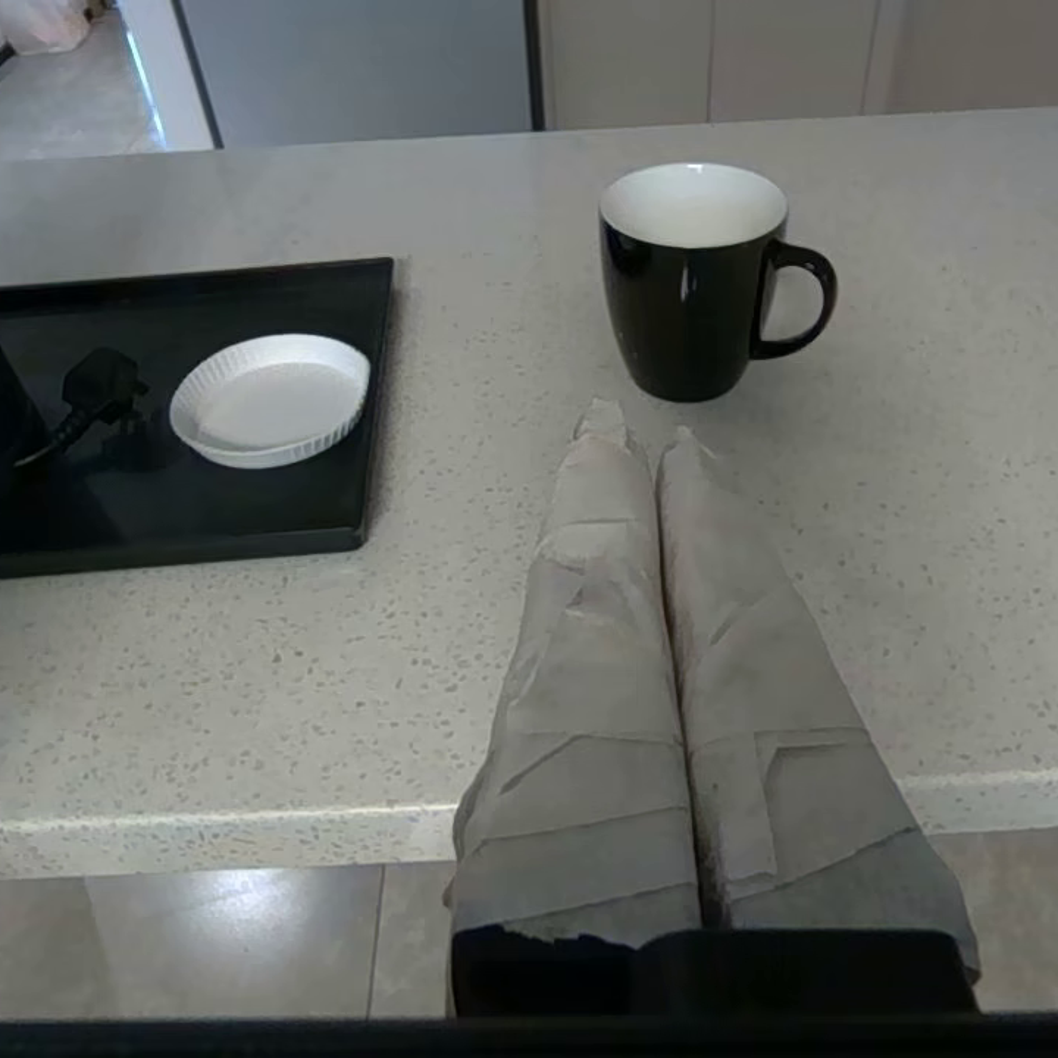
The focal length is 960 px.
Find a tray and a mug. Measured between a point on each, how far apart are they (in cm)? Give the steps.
Tray: at (213, 516), depth ~ 43.4 cm
Mug: at (706, 278), depth ~ 42.5 cm
Difference in the image plane ~ 24.7 cm
Depth difference = 43.4 - 42.5 = 0.9 cm
Straight-line distance = sqrt(difference in the image plane**2 + depth difference**2) = sqrt(24.7**2 + 0.9**2) = 24.7 cm
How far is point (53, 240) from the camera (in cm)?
61.6
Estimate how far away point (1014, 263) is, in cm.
57.7
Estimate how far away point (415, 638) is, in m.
0.384
